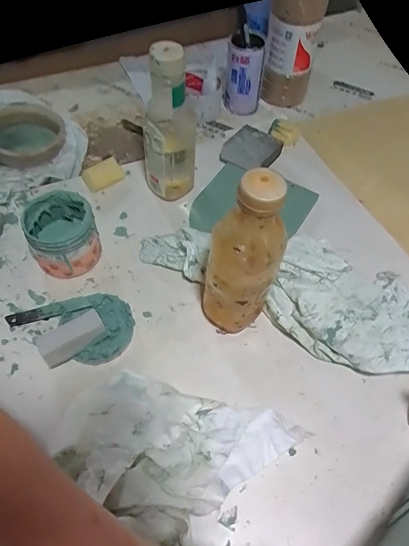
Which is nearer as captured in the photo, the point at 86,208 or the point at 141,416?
the point at 141,416

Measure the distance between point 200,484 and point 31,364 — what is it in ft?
0.720

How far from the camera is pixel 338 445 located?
42.1 centimetres

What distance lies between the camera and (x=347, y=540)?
374 millimetres

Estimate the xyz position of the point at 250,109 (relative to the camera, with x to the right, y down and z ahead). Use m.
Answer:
(0.082, -0.295, 0.743)

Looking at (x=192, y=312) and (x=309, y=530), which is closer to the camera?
(x=309, y=530)

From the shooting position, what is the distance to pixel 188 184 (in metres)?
0.598

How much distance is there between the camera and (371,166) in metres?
0.671

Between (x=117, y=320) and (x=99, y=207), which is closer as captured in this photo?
(x=117, y=320)

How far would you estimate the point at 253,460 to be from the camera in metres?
0.389

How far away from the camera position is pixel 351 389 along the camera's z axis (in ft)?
1.489

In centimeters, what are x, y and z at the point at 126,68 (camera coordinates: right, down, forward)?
(-14.9, -38.9, 78.3)

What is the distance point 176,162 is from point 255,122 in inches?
8.81

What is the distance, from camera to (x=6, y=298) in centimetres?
49.6

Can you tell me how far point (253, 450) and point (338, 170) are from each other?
1.496 ft

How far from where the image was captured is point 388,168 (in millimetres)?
669

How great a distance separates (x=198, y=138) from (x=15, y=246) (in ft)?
1.214

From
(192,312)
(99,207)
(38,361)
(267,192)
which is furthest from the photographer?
(99,207)

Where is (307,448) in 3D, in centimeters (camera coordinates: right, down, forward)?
(10.4, 17.7, 41.6)

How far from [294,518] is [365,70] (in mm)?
846

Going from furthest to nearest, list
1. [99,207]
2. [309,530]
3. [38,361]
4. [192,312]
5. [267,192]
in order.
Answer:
[99,207] → [192,312] → [38,361] → [309,530] → [267,192]

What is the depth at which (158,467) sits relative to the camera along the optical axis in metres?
0.372

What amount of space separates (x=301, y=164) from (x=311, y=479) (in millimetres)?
452
